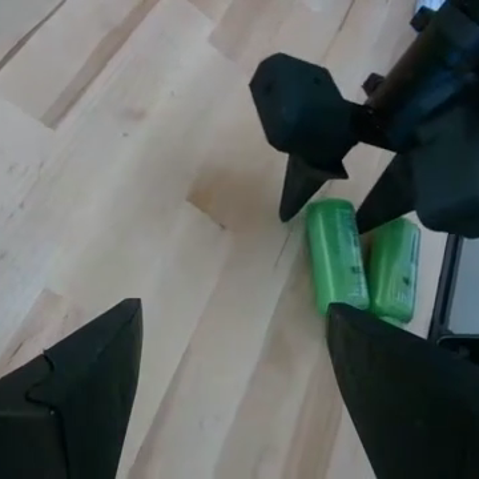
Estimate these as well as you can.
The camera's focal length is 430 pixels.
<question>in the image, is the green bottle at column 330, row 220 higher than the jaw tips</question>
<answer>yes</answer>
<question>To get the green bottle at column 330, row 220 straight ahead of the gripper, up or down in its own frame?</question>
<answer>down</answer>
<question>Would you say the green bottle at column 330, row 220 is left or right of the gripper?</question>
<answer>right</answer>
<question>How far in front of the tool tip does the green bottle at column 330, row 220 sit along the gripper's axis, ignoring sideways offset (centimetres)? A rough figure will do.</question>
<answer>19</answer>
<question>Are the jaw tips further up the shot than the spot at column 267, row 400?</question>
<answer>yes</answer>
